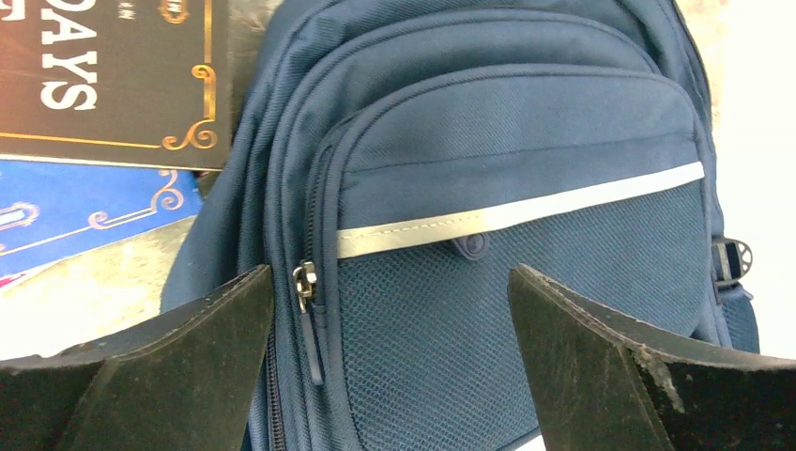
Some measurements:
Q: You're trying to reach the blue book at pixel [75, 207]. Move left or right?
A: left
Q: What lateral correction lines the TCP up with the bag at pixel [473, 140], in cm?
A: 3.1 cm right
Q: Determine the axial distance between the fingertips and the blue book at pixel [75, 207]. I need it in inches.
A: ~0.7 in
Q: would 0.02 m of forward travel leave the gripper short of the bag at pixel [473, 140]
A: yep
